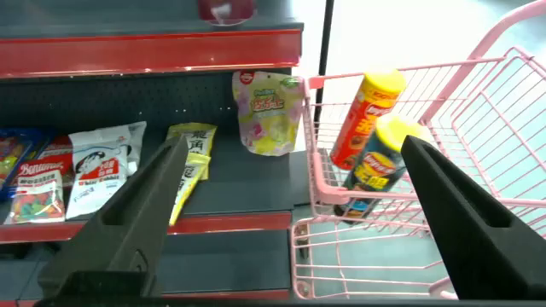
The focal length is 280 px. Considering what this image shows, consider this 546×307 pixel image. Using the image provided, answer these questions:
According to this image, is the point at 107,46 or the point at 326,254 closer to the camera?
the point at 107,46

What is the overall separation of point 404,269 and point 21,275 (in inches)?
54.13

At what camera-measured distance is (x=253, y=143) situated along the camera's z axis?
738 mm

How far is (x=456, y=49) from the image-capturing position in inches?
85.59

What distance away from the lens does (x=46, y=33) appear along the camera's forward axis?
314mm

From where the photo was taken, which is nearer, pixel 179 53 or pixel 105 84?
pixel 179 53

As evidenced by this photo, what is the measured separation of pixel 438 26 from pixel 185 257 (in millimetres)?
2693

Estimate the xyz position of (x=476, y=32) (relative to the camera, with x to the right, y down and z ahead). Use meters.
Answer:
(1.730, -1.031, 2.332)

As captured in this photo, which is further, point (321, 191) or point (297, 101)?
point (297, 101)

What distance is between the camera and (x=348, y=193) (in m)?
0.413

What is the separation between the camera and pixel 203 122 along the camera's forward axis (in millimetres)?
822

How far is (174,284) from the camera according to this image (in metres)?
0.944

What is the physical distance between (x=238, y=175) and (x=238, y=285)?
0.443 metres

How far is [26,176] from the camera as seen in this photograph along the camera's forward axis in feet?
2.205

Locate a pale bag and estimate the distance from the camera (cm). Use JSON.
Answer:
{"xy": [269, 111], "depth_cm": 69.0}

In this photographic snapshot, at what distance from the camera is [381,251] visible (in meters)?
1.119

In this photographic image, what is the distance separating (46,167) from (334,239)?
98.0 centimetres

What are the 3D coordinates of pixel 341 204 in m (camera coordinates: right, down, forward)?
(0.108, 0.074, 0.426)

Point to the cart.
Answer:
(409, 72)
